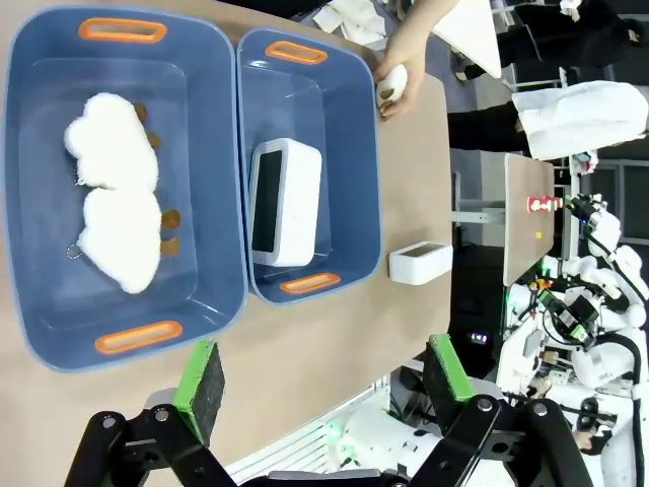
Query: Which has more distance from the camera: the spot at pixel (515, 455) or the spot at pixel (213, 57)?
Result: spot at pixel (213, 57)
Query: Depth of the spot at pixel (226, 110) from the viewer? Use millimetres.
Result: 274
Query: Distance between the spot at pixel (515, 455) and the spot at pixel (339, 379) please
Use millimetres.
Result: 414
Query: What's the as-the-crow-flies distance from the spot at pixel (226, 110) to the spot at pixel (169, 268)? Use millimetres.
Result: 159
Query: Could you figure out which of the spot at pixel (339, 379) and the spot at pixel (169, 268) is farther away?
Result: spot at pixel (339, 379)
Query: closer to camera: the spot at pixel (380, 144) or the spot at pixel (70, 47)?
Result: spot at pixel (70, 47)
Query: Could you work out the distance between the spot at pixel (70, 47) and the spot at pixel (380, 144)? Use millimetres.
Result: 388
